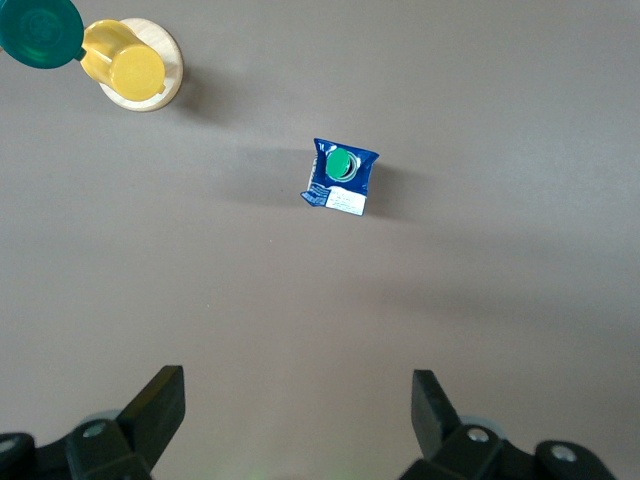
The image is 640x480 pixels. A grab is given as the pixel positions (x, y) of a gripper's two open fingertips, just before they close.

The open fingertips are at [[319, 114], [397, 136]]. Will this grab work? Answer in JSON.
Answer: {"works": false, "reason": "misses"}

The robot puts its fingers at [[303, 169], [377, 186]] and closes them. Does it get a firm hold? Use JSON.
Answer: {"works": true}

